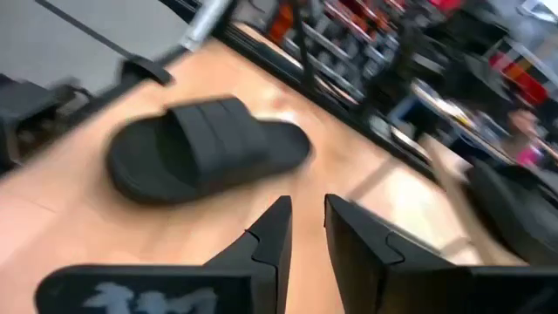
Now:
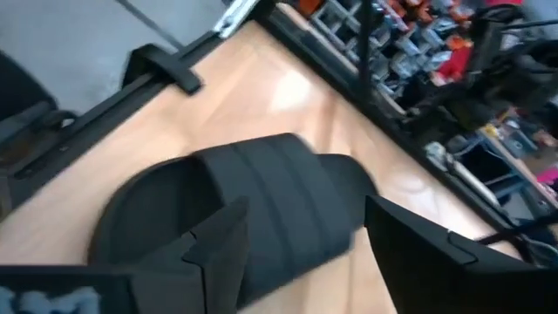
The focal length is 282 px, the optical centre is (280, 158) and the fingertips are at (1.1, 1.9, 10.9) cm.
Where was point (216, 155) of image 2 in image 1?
[182, 109]
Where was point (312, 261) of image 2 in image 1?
[244, 164]
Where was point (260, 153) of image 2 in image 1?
[212, 107]
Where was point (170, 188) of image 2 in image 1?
[152, 130]
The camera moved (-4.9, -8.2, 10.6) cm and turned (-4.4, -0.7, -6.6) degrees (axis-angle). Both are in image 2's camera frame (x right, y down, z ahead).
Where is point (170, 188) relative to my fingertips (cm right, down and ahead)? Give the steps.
In image 1: (152, 130)
Lens distortion: small
Without the rotation = (152, 130) rotated by (4.4, 0.7, 6.6) degrees = (160, 94)
Parallax in y = 94 - 188 = -94 px
Pixels from centre = 94 - 158 = -64 px
Depth = (focal length * move down - pixels from centre * move ahead) / parallax = (282 * (-8.2) - (-64) * 10.6) / (-94) = (-2312.4 - (-678.4)) / (-94) = -1634 / (-94) = 17.4 cm
Right of the camera = (x - centre x) * depth / focal length = (170 - 280) * 17.4 / 282 = -6.8 cm
Down from the camera = (y - centre y) * depth / focal length = (188 - 158) * 17.4 / 282 = 1.9 cm
Offset = (right, down, depth) - fingertips = (-6.8, 1.9, 17.4) - (1.1, 1.9, 10.9) = (-7.9, 0.0, 6.5) cm
Between the fingers? no
